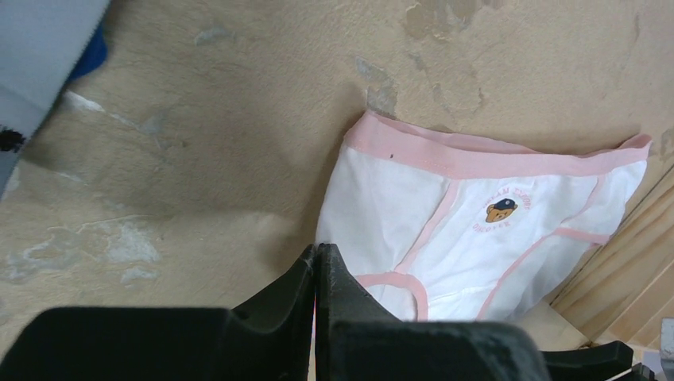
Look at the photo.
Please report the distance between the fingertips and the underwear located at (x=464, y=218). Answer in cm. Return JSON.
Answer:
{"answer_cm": 10.5}
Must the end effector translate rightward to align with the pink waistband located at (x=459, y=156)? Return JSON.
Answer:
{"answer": true}
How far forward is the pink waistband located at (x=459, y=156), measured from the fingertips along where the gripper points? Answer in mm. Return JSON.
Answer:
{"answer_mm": 57}
